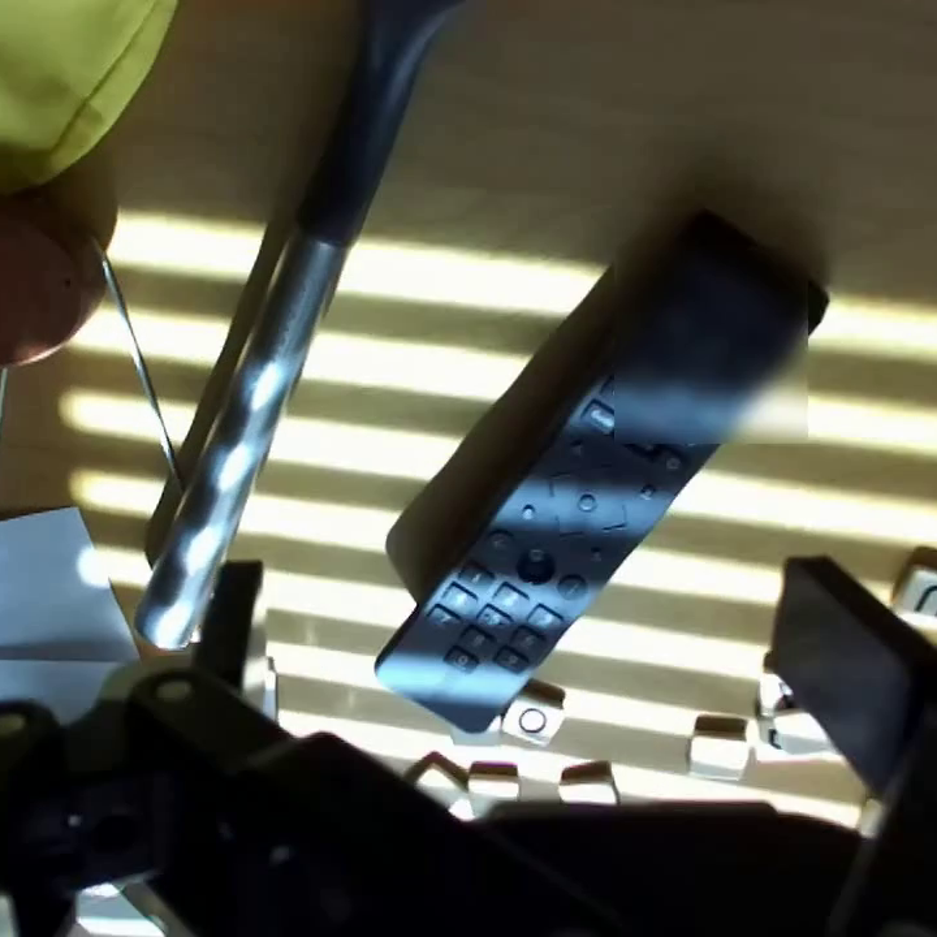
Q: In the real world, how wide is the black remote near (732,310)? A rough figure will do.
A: approximately 4 cm
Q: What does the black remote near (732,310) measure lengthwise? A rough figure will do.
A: approximately 18 cm
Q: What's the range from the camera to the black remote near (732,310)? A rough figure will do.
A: approximately 26 cm
